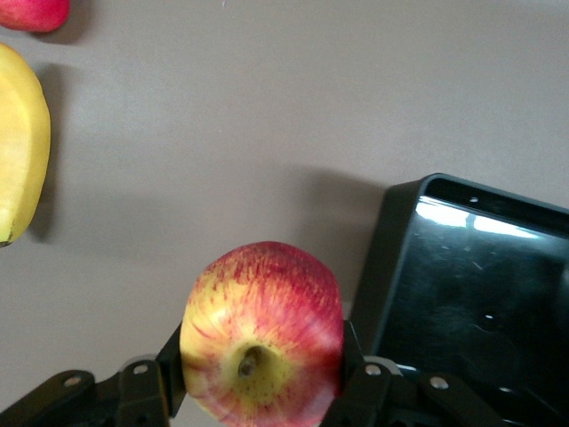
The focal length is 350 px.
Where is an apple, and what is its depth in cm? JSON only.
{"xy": [261, 333], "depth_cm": 11.8}
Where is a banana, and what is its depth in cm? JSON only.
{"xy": [24, 113], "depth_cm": 31.6}
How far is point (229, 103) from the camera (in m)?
0.36
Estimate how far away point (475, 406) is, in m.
0.09
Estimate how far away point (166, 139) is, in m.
0.36
